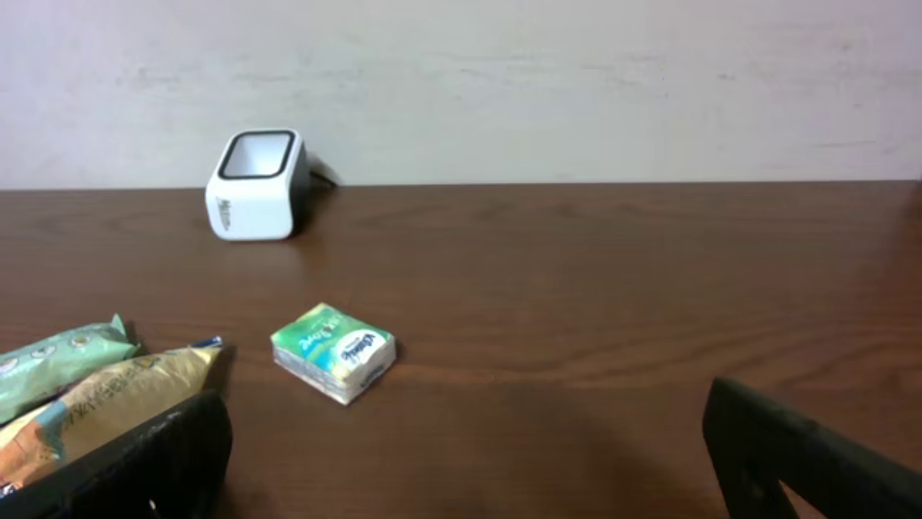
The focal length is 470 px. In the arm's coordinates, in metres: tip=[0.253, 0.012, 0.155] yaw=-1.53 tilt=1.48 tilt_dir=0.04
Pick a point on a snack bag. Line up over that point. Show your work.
Snack bag: at (55, 361)
Where the gripper would land: below the image
Offset right in the image ≈ -0.264 m
Offset up in the image ≈ 0.160 m
Image right, in the arm's axes = (cos(yaw), sin(yaw)) = (cos(-1.53), sin(-1.53)) = (0.041, -0.999)
Image up, in the arm's axes = (-sin(yaw), cos(yaw)) = (0.999, 0.041)
Move = offset right × image right + offset up × image up = -0.264 × (0.041, -0.999) + 0.160 × (0.999, 0.041) = (0.149, 0.270) m
Target = tip + move = (0.253, 0.012) + (0.149, 0.270) = (0.402, 0.282) m
Length of the move = √(0.149² + 0.270²) = 0.308 m
Lined up already (within 0.02 m)? 0.308 ≥ 0.02, so no
